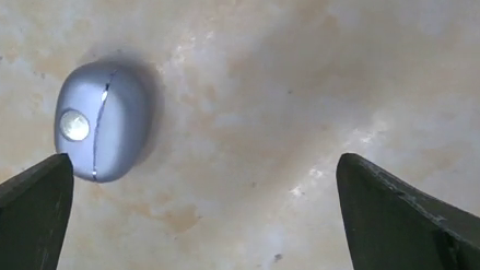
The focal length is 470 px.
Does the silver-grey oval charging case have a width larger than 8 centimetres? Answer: No.
